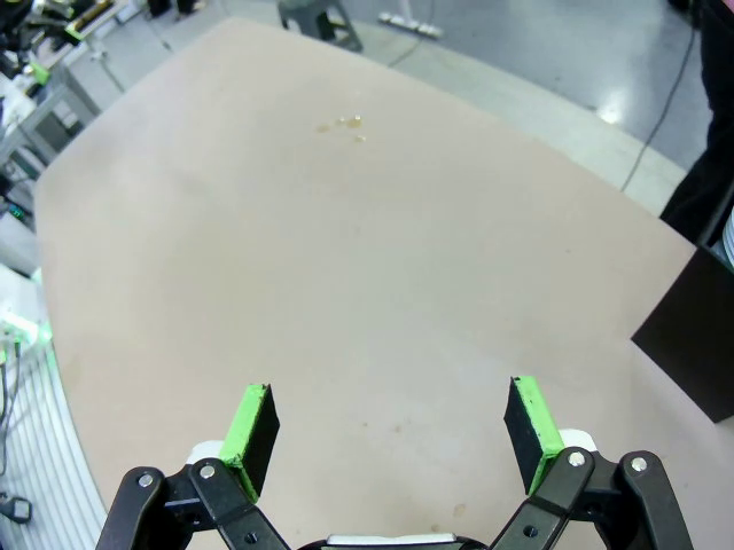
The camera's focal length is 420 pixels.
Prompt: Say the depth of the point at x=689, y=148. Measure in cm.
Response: 132.9 cm

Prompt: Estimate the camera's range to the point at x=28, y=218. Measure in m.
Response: 1.783 m

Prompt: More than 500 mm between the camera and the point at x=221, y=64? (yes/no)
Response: yes

